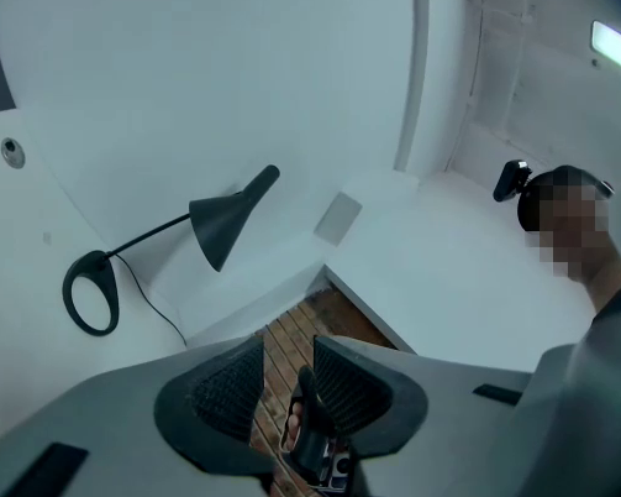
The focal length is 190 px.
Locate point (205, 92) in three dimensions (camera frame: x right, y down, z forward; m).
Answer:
(-0.220, -0.346, 0.294)

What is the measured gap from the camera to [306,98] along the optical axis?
0.45 metres

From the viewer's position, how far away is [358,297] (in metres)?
0.67

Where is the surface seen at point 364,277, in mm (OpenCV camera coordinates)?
(213, 113, 720)

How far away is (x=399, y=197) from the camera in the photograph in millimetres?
895

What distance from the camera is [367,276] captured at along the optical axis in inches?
28.51

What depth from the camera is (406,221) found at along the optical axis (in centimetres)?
92.4

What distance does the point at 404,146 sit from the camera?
848 mm

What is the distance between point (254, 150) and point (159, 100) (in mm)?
264

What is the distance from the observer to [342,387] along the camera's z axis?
0.248ft

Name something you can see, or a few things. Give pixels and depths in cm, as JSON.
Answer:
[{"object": "lamp", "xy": [219, 221], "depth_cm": 29.3}]

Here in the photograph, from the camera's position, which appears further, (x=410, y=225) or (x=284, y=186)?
(x=410, y=225)

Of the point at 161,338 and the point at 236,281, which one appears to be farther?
the point at 236,281

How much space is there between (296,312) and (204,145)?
68.7cm

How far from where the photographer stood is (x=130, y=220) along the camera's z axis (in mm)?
340

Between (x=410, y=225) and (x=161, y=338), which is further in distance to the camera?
(x=410, y=225)

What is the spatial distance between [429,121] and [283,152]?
85.3cm

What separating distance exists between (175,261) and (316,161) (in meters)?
0.57
